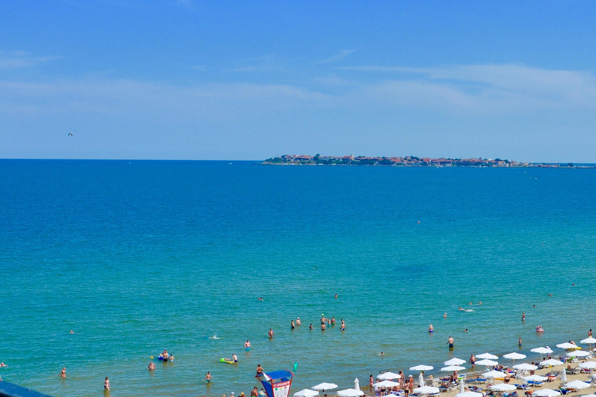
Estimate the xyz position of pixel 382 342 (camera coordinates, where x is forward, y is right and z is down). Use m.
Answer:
(49.83, 4.95, 8.41)

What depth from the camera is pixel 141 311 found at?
201ft

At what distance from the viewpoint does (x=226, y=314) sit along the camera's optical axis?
59.2 meters

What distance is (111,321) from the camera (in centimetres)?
5765

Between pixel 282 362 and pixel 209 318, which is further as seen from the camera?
pixel 209 318

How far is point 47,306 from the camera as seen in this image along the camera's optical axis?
63681 mm

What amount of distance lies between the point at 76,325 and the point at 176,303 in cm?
905

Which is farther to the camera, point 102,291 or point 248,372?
point 102,291

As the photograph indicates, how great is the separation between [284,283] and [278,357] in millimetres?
26543

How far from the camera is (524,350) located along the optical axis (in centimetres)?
4708

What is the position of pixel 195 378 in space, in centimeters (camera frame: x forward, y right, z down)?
(4210, -473, 856)

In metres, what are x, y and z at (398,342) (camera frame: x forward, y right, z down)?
(49.85, 5.90, 8.43)

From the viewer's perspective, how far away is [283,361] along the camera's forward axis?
4555 cm

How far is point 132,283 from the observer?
242ft

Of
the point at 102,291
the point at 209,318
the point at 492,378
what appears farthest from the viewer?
the point at 102,291

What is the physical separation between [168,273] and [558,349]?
142 feet

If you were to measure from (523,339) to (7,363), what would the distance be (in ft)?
92.9

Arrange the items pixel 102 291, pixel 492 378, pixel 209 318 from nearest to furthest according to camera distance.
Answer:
pixel 492 378 < pixel 209 318 < pixel 102 291

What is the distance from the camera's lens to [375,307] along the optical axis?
201 ft

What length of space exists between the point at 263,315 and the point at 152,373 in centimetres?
1584

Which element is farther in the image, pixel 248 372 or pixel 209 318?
pixel 209 318

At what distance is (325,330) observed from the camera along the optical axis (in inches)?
2110

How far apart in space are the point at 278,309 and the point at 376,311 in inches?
267
